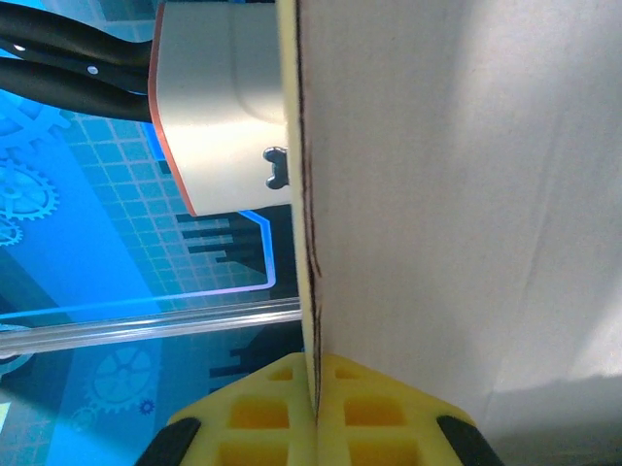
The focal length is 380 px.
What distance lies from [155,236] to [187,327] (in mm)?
275

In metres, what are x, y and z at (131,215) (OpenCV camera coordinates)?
(-0.298, -0.036, 0.625)

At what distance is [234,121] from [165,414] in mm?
714

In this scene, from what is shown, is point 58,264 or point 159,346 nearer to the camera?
point 58,264

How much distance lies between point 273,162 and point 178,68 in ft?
0.279

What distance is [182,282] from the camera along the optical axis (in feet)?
2.587

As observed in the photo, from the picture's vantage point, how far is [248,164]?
10.61 inches

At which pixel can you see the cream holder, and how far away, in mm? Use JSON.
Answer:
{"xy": [219, 107], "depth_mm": 233}

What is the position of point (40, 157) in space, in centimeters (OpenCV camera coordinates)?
(-37.6, -10.9, 52.0)

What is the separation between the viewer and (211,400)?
0.070 meters

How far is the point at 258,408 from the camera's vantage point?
0.236 feet

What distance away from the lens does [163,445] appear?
5.7 centimetres

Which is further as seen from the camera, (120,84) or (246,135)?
(120,84)

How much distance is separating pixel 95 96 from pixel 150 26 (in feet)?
0.635

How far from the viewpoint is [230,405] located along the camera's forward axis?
6.9 centimetres

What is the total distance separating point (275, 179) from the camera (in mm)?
289

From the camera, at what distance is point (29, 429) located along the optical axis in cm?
73.3
